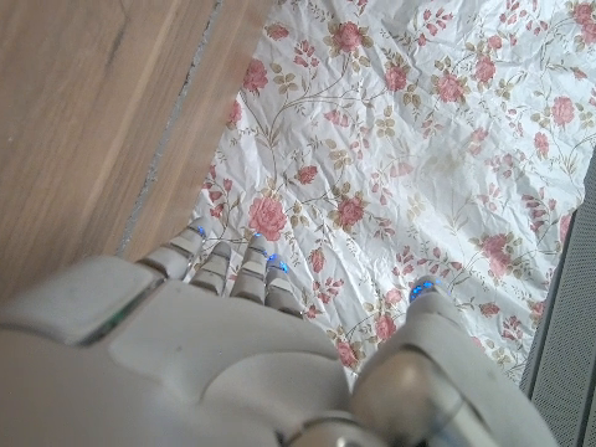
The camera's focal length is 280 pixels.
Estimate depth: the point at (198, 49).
293 mm, roughly.
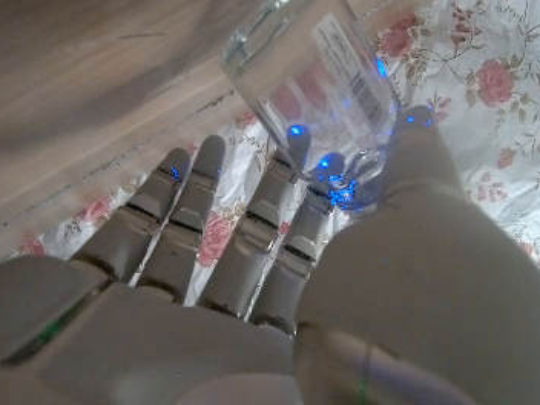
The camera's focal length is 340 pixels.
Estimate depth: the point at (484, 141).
661 mm, roughly.
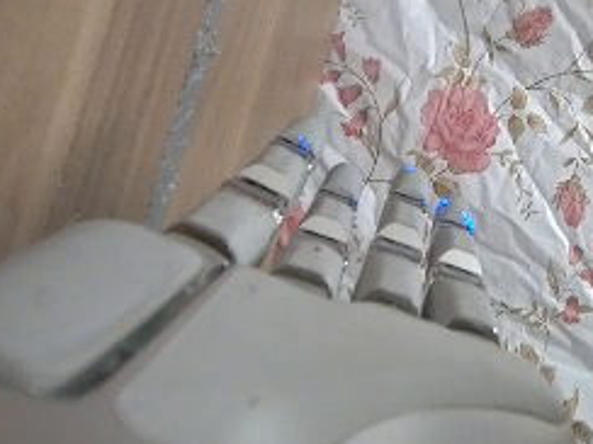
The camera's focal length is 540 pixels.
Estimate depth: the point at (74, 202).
227 mm, roughly.
